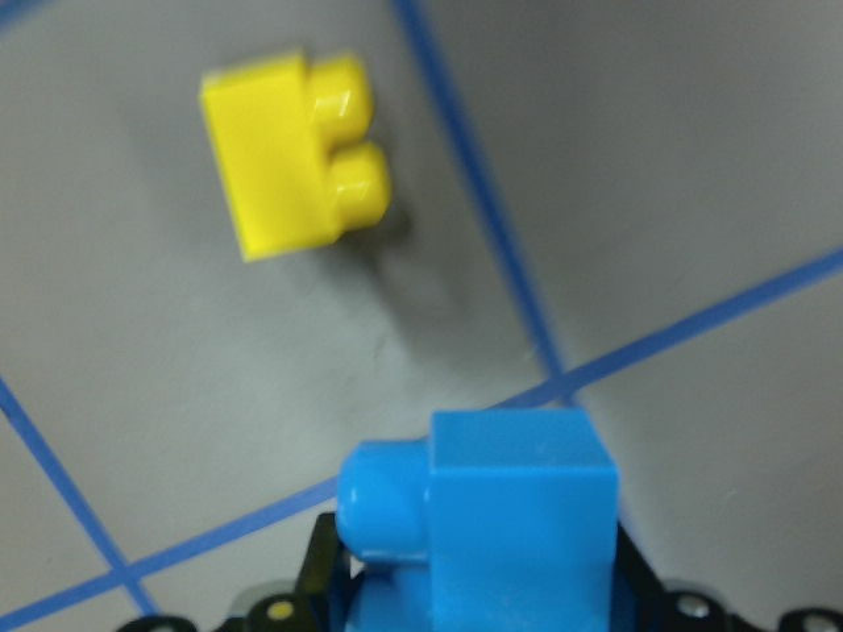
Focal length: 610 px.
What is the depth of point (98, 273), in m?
0.30
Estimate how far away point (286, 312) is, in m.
0.30
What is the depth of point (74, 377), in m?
0.32
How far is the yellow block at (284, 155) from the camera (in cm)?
24.7
